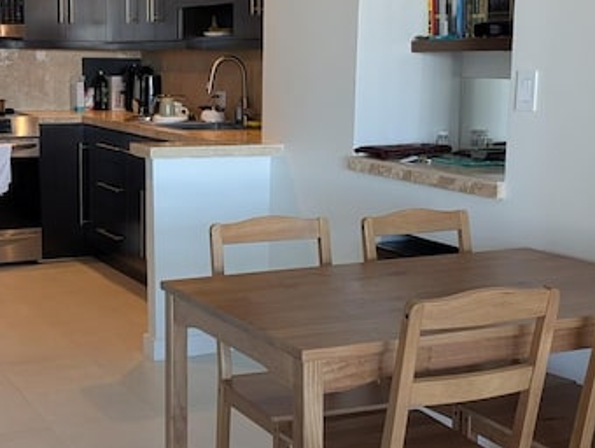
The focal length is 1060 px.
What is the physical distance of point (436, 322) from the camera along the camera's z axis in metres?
2.04

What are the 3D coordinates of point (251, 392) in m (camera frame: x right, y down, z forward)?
(-0.12, 0.44, 2.77)

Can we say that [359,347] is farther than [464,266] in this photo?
No

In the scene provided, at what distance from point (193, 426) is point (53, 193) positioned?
3.18 m

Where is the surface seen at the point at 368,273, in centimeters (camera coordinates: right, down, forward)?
(18, 13, 280)

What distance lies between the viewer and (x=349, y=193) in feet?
13.9

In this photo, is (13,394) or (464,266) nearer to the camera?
(464,266)

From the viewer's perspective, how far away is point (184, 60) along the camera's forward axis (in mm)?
6889

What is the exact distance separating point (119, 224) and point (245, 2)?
1566 mm

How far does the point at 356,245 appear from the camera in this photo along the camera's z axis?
422cm

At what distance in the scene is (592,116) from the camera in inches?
120

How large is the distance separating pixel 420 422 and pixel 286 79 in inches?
93.9

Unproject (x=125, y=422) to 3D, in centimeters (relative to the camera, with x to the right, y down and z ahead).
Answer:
(-62, 72, 376)

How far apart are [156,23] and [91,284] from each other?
1.66 metres

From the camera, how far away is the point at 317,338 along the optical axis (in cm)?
214

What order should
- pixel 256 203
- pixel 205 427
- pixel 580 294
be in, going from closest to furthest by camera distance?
pixel 580 294, pixel 205 427, pixel 256 203

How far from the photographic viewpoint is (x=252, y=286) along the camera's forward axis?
2.60 metres

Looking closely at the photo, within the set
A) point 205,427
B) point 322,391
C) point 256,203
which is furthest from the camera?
point 256,203

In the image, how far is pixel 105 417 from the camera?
12.5ft

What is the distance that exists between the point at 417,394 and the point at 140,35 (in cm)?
501

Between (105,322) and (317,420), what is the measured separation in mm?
3238

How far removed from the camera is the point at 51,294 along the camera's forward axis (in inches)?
227

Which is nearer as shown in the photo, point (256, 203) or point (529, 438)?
point (529, 438)
